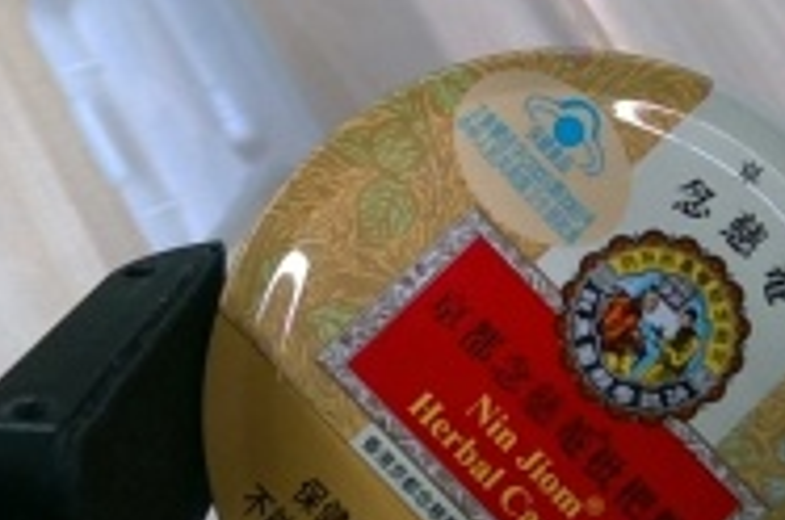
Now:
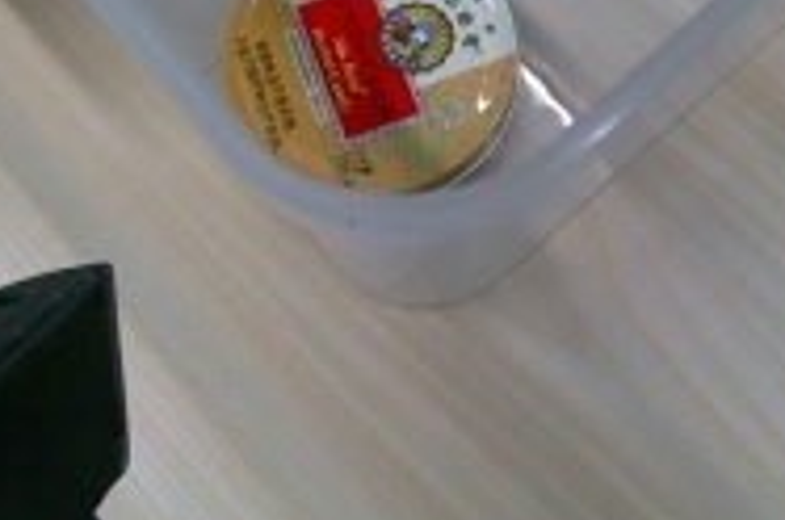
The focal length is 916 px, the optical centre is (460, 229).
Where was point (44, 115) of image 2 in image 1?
hidden
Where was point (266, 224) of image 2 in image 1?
hidden
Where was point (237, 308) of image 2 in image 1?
out of view
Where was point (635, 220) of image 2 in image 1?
out of view
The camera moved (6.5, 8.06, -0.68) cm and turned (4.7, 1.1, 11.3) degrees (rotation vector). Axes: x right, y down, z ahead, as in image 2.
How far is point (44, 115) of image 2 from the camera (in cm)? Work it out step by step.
Match in image 1: hidden, so can't triangulate
Estimated depth ≈ 23.7 cm
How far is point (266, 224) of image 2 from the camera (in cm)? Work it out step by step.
Match in image 1: hidden, so can't triangulate
Estimated depth ≈ 23.1 cm
